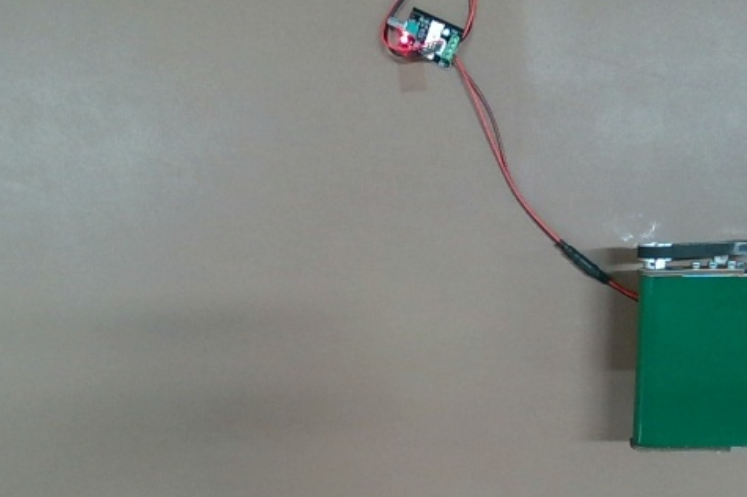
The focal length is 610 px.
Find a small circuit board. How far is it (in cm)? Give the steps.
Location: (431, 36)
Edge pixels: (402, 25), (456, 49)
Size in the image = √((456 − 402)² + (49 − 25)²) = 59 px
Real size ≈ 5.2 cm
Depth = focal length × real size / size in the image = 610 × 5.2 / 59 = 53.8 cm
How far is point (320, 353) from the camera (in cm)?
59.7
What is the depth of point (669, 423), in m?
0.519
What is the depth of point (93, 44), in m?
0.553
